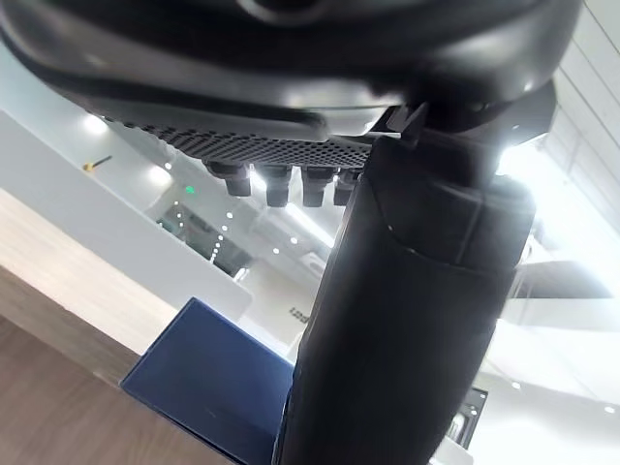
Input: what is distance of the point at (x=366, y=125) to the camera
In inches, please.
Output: 2.2
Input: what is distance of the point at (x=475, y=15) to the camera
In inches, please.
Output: 1.4
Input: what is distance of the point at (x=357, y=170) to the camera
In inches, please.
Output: 5.0
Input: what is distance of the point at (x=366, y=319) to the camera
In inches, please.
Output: 1.9
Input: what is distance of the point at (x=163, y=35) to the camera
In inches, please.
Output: 1.4
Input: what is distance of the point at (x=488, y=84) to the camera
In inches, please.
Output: 1.7
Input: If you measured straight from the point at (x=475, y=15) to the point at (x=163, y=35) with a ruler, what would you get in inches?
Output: 1.5
